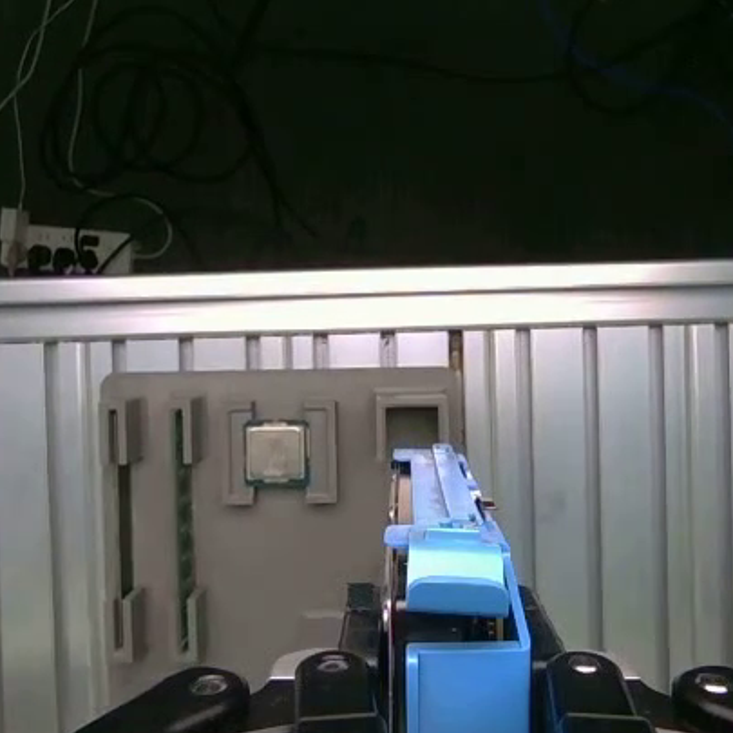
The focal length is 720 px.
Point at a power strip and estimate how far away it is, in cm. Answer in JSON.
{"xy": [33, 248], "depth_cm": 122.0}
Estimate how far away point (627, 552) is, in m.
0.42
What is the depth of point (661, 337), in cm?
42.5
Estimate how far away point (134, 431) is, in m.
0.40
